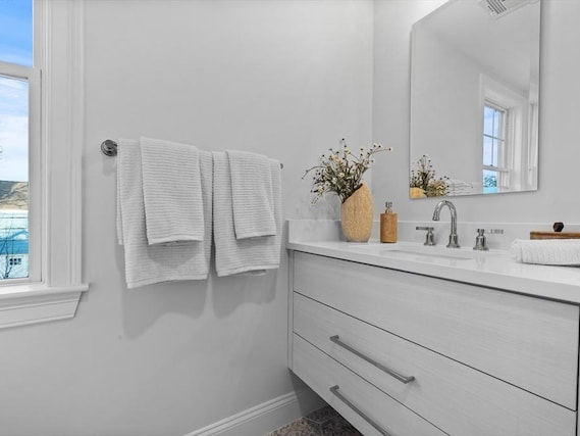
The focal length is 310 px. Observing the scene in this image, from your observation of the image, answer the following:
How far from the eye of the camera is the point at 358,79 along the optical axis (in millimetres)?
1699

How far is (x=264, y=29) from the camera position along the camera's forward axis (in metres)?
1.40

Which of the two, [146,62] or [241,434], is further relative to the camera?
[241,434]

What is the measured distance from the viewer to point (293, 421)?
4.89 feet

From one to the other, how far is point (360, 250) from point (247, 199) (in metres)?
0.46

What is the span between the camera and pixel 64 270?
1001mm

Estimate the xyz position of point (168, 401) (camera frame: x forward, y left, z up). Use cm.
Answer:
(120, 46, -70)

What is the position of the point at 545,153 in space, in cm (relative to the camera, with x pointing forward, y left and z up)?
(106, -88, 22)

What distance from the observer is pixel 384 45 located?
1678mm

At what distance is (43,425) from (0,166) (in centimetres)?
82

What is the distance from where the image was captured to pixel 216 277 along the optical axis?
1288 mm

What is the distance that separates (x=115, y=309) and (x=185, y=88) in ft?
2.79

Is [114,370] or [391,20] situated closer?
[114,370]

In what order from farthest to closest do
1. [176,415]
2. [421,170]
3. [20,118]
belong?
1. [421,170]
2. [176,415]
3. [20,118]

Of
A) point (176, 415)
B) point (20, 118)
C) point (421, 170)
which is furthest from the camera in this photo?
point (421, 170)

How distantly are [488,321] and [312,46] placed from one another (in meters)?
1.41

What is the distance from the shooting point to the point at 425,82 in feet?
4.84

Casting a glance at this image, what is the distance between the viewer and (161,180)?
103 centimetres

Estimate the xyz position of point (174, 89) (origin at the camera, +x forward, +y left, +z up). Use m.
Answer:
(1.19, 0.44, 0.49)

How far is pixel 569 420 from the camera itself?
55cm

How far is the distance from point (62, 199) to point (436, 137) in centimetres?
149

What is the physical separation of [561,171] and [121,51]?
1538 mm
